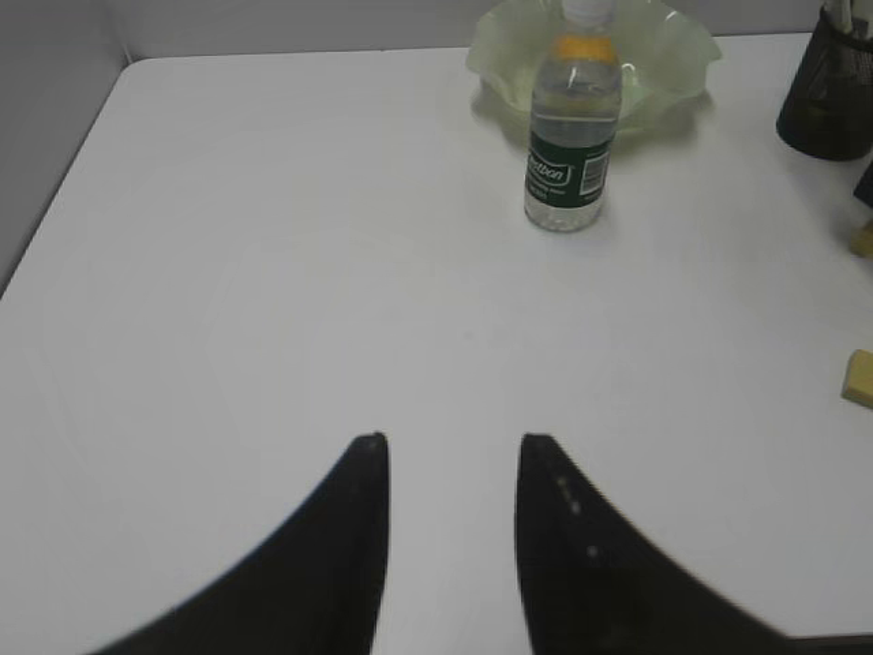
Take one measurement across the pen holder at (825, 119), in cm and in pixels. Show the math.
Physical span ≈ 9.3 cm
Opposite edges: (815, 156), (862, 41)
Apparent span = sqrt((862 - 815)^2 + (156 - 41)^2) = 124 px
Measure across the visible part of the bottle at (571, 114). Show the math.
Physical span ≈ 5.5 cm
Opposite edges: (533, 111), (617, 118)
Apparent span = sqrt((617 - 533)^2 + (118 - 111)^2) = 84 px
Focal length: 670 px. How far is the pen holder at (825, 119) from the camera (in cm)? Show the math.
Depth = focal length * physical span / apparent span = 670 * 9.3 / 124 = 50.3 cm
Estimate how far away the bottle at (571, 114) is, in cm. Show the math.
Depth = focal length * physical span / apparent span = 670 * 5.5 / 84 = 43.9 cm
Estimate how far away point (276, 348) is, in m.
0.433
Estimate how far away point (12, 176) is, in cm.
48.8
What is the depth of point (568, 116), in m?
0.434
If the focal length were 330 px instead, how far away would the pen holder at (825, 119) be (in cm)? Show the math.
Depth = focal length * physical span / apparent span = 330 * 9.3 / 124 = 24.8 cm
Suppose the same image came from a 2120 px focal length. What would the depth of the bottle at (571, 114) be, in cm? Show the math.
Depth = focal length * physical span / apparent span = 2120 * 5.5 / 84 = 138.8 cm
